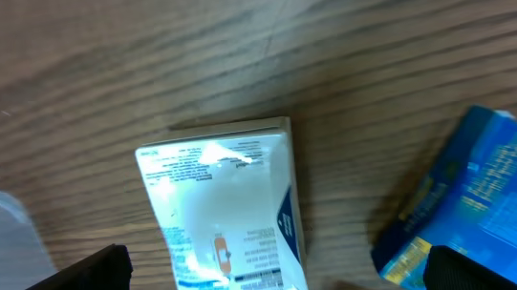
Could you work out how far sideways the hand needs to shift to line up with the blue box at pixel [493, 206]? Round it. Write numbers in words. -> right: five inches
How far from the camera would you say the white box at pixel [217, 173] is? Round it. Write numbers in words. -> six inches
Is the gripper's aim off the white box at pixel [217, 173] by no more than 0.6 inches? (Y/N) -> N
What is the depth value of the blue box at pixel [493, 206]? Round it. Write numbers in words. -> six inches
